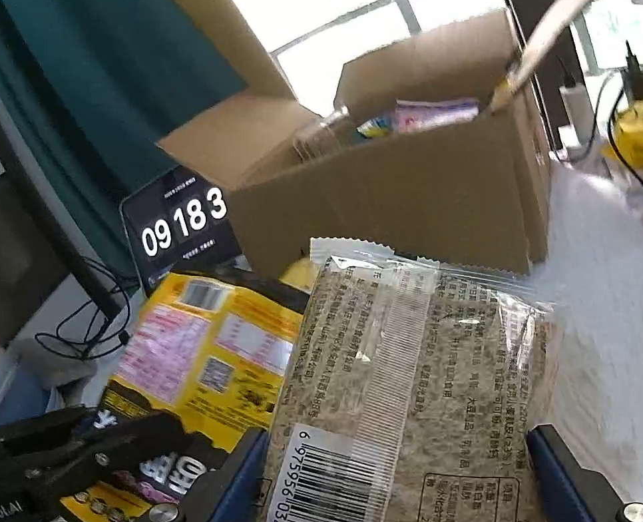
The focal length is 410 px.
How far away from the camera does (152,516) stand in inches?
2.60

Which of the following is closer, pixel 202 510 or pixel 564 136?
pixel 202 510

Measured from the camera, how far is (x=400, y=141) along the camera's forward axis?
0.270 metres

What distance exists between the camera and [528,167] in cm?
24.8

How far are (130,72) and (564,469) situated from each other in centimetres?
68.3

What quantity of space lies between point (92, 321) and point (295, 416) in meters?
0.744

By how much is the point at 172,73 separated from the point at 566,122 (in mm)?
532

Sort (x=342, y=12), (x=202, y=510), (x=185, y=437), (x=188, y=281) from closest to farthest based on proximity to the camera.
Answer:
(x=202, y=510) < (x=185, y=437) < (x=188, y=281) < (x=342, y=12)

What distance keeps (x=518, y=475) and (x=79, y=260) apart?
813mm

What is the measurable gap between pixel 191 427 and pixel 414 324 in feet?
0.370

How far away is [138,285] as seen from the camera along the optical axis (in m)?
0.765

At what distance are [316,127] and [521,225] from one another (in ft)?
1.028

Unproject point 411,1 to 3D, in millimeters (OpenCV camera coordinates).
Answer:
(342, -1221, 1606)

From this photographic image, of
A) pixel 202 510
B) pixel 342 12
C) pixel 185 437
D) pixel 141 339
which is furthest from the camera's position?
pixel 342 12

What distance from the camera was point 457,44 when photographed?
447 mm

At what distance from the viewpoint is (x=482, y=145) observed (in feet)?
0.791

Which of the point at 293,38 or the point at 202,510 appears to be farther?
the point at 293,38

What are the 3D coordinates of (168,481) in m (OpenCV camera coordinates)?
(-0.071, 0.091, 0.151)

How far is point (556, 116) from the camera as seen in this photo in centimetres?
43.1

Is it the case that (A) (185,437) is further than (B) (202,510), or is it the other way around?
(A) (185,437)

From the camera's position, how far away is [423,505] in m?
0.083

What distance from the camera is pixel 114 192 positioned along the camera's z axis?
0.712m

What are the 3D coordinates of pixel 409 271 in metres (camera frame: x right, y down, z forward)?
(0.028, 0.003, 0.129)
